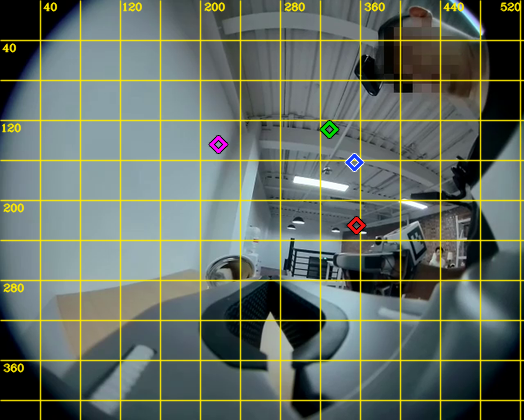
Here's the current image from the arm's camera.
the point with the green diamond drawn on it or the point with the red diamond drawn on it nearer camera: the point with the green diamond drawn on it
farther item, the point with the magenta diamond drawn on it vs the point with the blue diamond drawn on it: the point with the blue diamond drawn on it
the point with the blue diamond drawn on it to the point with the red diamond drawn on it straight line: 3.1 m
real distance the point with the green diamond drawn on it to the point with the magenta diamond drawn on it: 1.8 m
